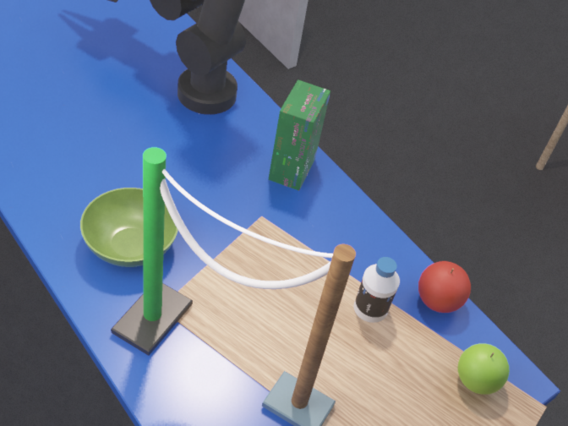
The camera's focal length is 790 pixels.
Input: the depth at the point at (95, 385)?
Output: 2.10 m.
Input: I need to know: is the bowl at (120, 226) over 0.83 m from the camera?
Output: Yes.
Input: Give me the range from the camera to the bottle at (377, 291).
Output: 1.20 m.
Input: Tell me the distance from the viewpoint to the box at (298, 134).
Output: 1.34 m.
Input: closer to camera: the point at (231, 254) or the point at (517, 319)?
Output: The point at (231, 254).
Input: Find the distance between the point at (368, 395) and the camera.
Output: 1.18 m.
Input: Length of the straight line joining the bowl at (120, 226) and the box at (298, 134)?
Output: 0.34 m.
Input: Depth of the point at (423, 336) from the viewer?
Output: 1.26 m.
